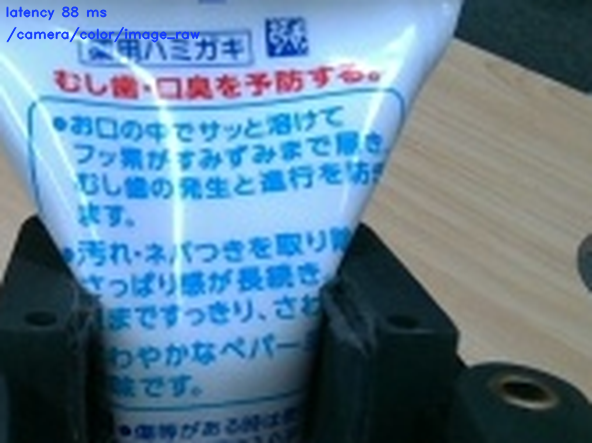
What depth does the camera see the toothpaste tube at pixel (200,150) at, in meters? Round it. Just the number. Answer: 0.08
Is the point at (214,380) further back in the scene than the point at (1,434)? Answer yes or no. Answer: Yes
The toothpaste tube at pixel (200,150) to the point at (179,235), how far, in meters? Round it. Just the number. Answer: 0.01
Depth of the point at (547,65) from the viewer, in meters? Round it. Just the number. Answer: 1.47
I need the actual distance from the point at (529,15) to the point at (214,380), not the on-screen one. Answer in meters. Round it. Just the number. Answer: 1.59
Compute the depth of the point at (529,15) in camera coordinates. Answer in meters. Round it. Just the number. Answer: 1.56
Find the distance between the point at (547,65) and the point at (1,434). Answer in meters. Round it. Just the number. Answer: 1.51
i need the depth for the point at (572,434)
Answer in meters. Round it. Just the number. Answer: 0.07
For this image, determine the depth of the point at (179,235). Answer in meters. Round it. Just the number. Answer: 0.08
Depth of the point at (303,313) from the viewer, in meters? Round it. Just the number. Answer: 0.09
